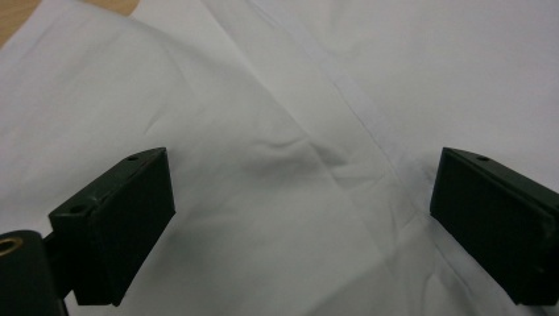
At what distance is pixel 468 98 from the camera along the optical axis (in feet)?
0.423

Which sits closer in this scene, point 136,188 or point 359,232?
point 136,188

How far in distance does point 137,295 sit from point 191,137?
0.059m

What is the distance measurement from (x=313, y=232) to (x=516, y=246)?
0.186 ft

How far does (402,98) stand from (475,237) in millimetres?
71

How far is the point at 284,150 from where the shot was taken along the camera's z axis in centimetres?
11.6

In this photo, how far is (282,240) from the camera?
0.101 meters

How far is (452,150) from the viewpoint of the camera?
8.4 cm

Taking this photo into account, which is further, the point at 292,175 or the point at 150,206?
the point at 292,175

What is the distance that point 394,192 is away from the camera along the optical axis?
0.109 meters

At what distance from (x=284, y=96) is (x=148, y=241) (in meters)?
0.080

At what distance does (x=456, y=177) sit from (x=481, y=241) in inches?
0.71

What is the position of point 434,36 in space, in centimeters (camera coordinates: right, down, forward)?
(7.9, -6.3, 14.5)

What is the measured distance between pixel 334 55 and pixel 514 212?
0.100m

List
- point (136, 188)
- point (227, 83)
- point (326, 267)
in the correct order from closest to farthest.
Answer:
point (136, 188) → point (326, 267) → point (227, 83)

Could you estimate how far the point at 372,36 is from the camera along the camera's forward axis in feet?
0.474

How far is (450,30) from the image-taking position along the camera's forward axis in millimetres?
147

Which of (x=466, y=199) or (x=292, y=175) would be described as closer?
(x=466, y=199)

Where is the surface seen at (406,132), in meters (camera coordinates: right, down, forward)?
(0.054, -0.011, 0.121)

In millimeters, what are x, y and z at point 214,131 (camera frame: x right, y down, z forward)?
(-27, -11, 118)

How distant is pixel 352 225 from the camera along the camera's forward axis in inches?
4.06

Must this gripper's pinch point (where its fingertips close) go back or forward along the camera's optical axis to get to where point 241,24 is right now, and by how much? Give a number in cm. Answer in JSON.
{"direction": "forward", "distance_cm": 3.4}

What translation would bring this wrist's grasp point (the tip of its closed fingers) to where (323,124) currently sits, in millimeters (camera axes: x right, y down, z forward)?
(9, -22, 8)

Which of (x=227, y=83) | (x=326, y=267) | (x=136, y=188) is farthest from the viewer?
(x=227, y=83)

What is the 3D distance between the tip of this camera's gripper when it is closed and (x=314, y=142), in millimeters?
15

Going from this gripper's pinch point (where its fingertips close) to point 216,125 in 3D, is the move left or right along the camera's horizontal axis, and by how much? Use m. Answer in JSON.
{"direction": "left", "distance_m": 0.036}

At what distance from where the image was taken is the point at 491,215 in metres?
0.071
